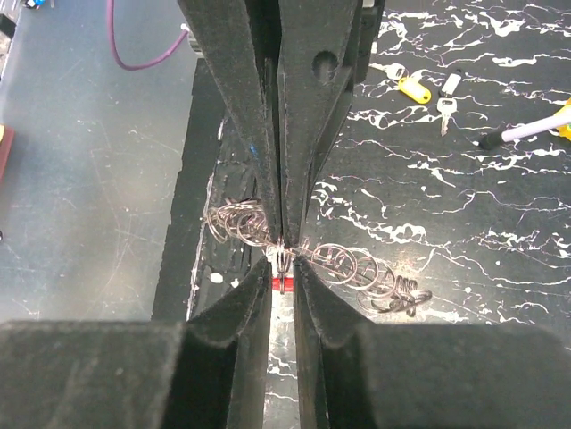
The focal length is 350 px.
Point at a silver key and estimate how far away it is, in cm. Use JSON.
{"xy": [447, 106], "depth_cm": 46.9}
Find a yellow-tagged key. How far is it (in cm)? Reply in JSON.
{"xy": [419, 93], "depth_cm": 47.5}
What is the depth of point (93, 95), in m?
0.581
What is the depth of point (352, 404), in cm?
4.2
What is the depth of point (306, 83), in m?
0.109
